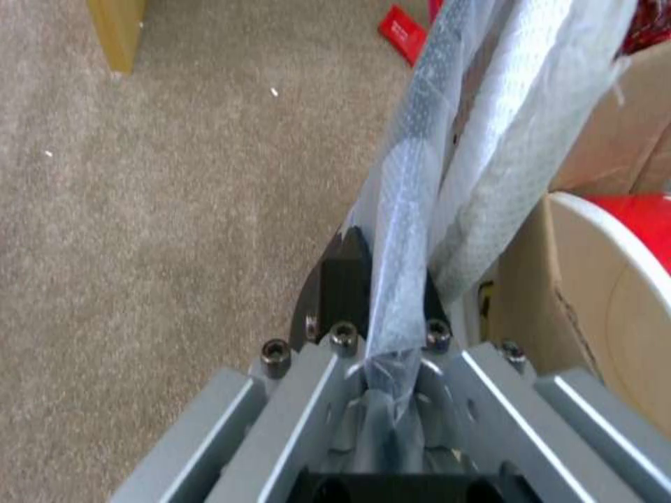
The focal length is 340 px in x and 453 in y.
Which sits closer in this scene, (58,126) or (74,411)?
(74,411)

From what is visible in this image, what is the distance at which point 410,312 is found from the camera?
10.2 centimetres

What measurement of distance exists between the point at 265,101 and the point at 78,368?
0.32m

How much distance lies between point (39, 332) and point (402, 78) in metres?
0.52

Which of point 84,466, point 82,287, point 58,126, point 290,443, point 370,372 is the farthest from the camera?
point 58,126

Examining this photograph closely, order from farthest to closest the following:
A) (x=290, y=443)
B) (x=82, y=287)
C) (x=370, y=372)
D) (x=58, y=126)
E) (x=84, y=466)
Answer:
(x=58, y=126) > (x=82, y=287) > (x=84, y=466) > (x=370, y=372) > (x=290, y=443)

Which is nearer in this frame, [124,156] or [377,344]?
[377,344]

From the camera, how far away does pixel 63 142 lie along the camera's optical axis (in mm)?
393

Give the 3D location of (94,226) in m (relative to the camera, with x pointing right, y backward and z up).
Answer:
(-0.258, -0.367, 0.023)

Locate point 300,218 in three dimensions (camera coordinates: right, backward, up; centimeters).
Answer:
(-3.9, -41.7, 3.2)

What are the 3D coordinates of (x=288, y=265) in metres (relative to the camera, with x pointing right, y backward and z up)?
(-0.051, -0.394, -0.010)

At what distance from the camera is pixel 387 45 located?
55.5cm

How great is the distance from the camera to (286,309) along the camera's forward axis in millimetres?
375

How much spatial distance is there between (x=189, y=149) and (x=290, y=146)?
0.409ft

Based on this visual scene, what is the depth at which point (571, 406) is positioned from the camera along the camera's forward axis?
0.08 metres

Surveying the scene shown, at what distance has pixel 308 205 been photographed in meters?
0.42

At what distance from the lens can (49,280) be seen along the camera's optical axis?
13.40 inches

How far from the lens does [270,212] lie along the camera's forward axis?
1.353 feet

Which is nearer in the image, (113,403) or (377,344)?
(377,344)

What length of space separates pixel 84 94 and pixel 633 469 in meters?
0.54

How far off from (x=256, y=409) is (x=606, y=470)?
73 millimetres

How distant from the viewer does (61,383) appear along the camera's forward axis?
0.31 m

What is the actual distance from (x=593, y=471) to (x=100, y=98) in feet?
1.71
